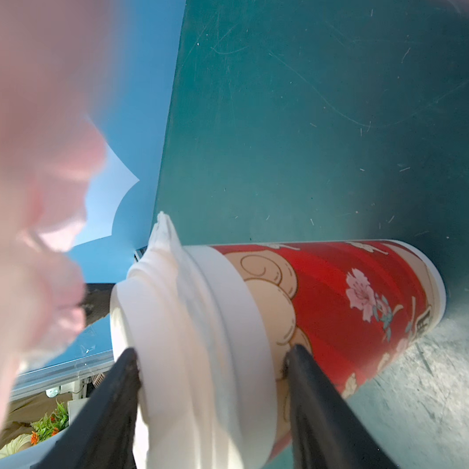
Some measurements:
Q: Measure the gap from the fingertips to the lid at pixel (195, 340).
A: 0.7 in
